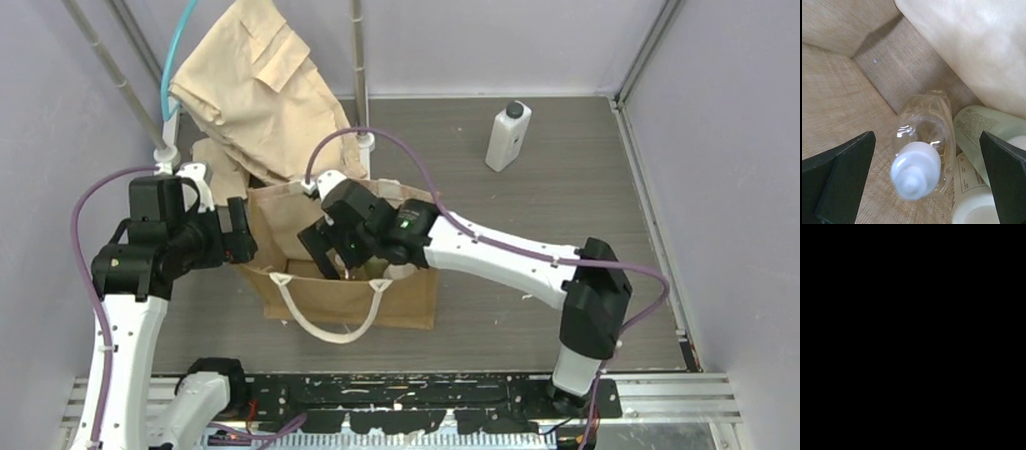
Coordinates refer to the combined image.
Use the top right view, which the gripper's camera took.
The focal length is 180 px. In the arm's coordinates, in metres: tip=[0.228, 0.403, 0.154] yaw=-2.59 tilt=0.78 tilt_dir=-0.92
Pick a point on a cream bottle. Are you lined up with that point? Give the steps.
Cream bottle: at (972, 205)
Going straight down, the gripper lands at: (927, 135)
Error right in the image ~ 0.040 m
Error up in the image ~ -0.068 m
Image right, in the arm's axes = (cos(yaw), sin(yaw)) = (cos(-2.59), sin(-2.59)) = (-0.852, -0.524)
Image up, in the arm's axes = (-sin(yaw), cos(yaw)) = (0.524, -0.852)
Move = error right * image right + error up * image up = 0.040 * (-0.852, -0.524) + (-0.068) * (0.524, -0.852) = (-0.070, 0.037) m
Goal = tip + move = (0.228, 0.403) + (-0.070, 0.037) = (0.158, 0.440) m
Length of the move = sqrt((-0.070)**2 + 0.037**2) = 0.079 m
Lined up (within 0.02 m)? 0.079 >= 0.02, so no
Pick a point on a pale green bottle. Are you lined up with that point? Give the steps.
Pale green bottle: at (988, 123)
Going straight down, the gripper lands at: (927, 135)
Error right in the image ~ 0.057 m
Error up in the image ~ 0.006 m
Image right, in the arm's axes = (cos(yaw), sin(yaw)) = (cos(-2.59), sin(-2.59)) = (-0.852, -0.524)
Image up, in the arm's axes = (-sin(yaw), cos(yaw)) = (0.524, -0.852)
Move = error right * image right + error up * image up = 0.057 * (-0.852, -0.524) + 0.006 * (0.524, -0.852) = (-0.045, -0.035) m
Goal = tip + move = (0.228, 0.403) + (-0.045, -0.035) = (0.183, 0.368) m
Length of the move = sqrt((-0.045)**2 + (-0.035)**2) = 0.057 m
Lined up (within 0.02 m)? 0.057 >= 0.02, so no
